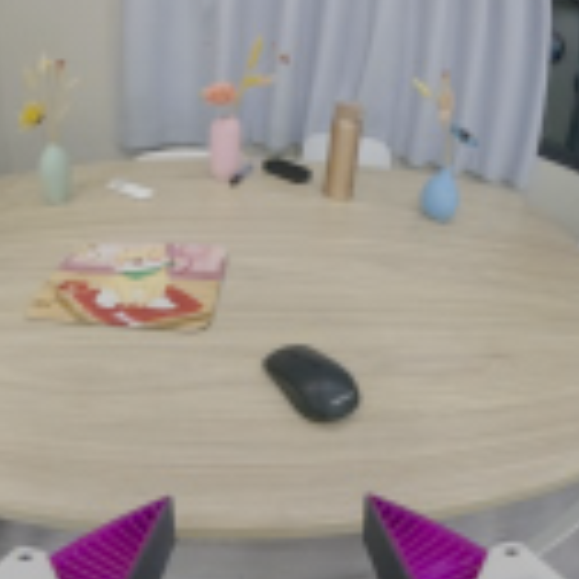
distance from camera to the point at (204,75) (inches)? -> Around 49.9 in.
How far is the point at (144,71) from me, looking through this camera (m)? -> About 1.194 m.
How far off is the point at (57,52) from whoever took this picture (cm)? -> The camera is 111.4 cm from the point at (57,52).
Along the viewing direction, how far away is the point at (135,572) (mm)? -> 87 mm from the camera.
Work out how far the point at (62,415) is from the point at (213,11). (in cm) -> Close to 133.0 cm.
